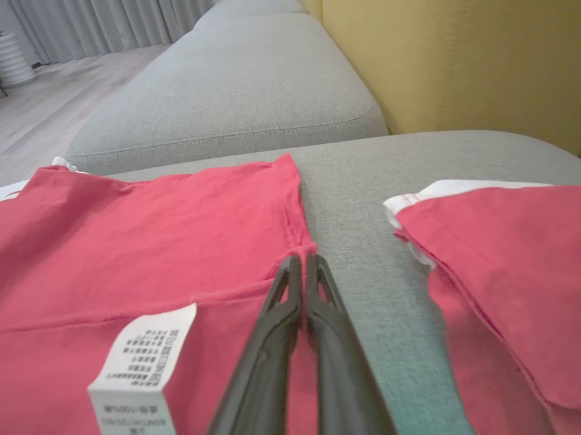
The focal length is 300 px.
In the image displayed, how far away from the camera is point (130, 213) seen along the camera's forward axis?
0.242 metres

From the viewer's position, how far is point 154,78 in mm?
645

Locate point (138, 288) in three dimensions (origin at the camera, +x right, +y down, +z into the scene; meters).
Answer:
(-0.089, 0.042, 0.175)

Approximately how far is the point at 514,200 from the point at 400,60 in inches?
17.15

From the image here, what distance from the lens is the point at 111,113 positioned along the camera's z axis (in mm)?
536

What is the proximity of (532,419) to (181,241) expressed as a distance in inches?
8.08

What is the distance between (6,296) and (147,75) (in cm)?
63.2

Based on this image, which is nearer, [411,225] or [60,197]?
[411,225]

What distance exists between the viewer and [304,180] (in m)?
0.265

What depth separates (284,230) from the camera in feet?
0.657

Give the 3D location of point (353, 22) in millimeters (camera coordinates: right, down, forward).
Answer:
(159, -493, 779)

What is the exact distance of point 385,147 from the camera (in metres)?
0.316

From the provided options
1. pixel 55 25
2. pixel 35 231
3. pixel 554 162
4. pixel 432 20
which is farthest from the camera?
pixel 55 25

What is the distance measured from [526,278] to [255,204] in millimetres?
174

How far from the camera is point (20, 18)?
291.5 cm

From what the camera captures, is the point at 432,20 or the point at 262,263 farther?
the point at 432,20

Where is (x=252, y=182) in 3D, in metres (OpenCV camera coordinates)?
(-0.032, -0.030, 0.261)

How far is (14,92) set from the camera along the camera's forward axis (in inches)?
94.18

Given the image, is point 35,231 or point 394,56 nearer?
point 35,231

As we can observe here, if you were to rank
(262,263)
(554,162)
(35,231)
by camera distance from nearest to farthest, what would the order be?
(262,263), (35,231), (554,162)

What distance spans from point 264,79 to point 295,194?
16.26 inches

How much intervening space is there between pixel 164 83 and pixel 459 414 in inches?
26.52

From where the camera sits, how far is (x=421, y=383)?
0.412 feet
